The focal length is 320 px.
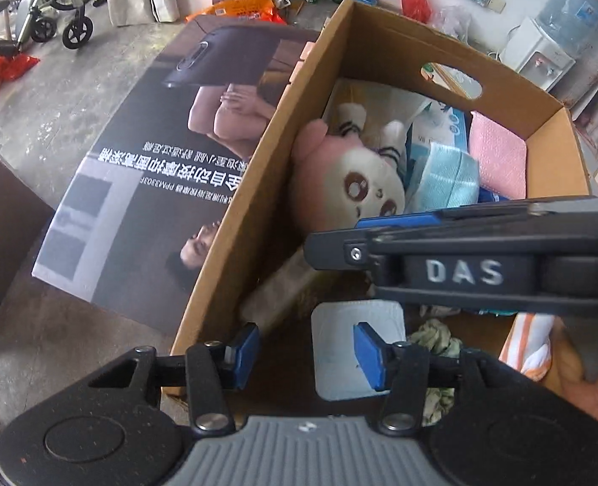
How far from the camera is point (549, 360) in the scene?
0.609ft

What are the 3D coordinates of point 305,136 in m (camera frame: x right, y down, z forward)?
(0.004, -0.074, 0.210)

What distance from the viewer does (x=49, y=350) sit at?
0.584 metres

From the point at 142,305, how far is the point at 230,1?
4.231 ft

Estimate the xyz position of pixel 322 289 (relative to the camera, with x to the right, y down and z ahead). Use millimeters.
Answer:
(16, 32, 215)

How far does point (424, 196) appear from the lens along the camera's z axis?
0.837 ft

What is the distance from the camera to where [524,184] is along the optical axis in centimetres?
29.2

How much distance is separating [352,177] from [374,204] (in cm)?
2.4

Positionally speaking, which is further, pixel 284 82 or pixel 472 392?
pixel 284 82

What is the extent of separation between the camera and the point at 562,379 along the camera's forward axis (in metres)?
0.168

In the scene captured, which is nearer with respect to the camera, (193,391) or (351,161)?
(193,391)

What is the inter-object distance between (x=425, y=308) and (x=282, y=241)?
0.417 ft

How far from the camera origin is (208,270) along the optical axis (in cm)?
14.2

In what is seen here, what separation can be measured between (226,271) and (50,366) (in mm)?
789

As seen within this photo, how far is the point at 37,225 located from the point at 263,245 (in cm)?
82.1

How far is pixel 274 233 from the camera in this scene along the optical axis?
24.2 centimetres

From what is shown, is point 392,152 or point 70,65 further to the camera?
point 70,65

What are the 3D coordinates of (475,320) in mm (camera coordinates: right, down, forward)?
(159, 69, 248)

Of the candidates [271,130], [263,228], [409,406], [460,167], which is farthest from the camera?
[460,167]

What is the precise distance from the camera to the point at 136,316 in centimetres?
27.4

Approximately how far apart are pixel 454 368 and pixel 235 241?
0.112m

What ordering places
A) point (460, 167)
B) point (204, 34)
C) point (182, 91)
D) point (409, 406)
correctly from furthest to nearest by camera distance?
point (204, 34), point (182, 91), point (460, 167), point (409, 406)

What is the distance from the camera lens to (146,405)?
2.37 inches
